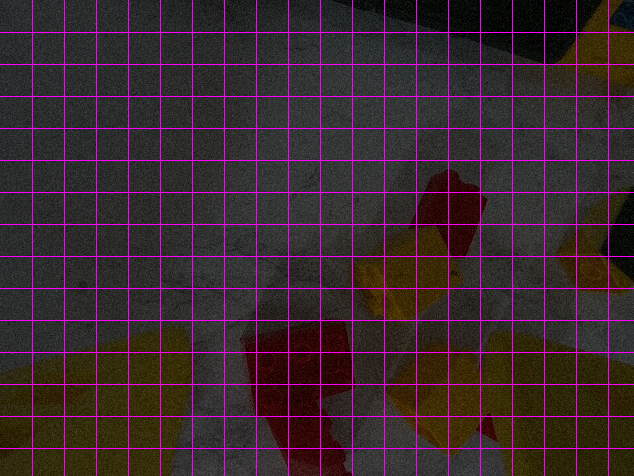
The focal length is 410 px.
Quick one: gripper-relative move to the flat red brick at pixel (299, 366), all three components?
The fingertips need to go 0.017 m to the left, 0.073 m down and 0.058 m forward.
